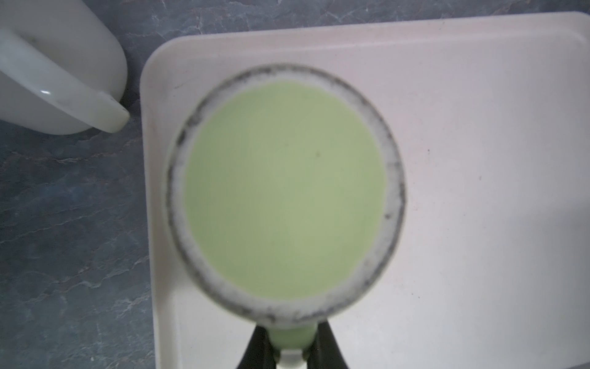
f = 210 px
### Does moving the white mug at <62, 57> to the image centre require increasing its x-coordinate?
yes

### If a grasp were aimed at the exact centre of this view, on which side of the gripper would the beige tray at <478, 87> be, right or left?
right

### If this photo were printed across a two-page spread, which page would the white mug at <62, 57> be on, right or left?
left

